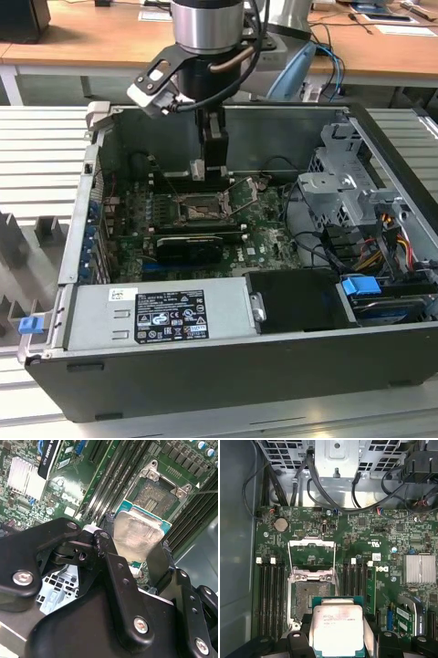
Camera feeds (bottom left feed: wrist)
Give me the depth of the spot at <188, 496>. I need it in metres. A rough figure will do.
0.23 metres
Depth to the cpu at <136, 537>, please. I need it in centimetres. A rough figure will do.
15 centimetres
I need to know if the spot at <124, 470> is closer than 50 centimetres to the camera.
Yes
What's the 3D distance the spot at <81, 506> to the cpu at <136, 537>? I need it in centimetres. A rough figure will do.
11 centimetres
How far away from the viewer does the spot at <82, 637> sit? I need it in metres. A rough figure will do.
0.06 metres
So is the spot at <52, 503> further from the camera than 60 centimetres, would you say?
No
